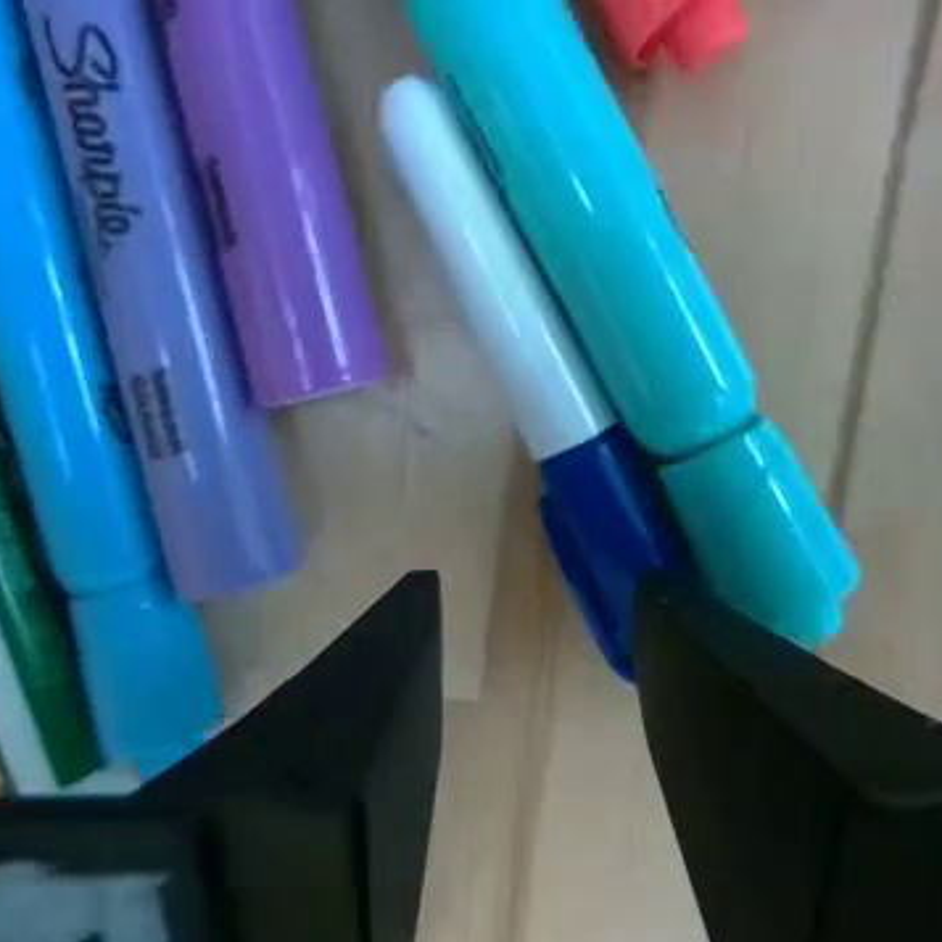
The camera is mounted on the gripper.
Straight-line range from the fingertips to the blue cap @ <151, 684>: 56 millimetres.
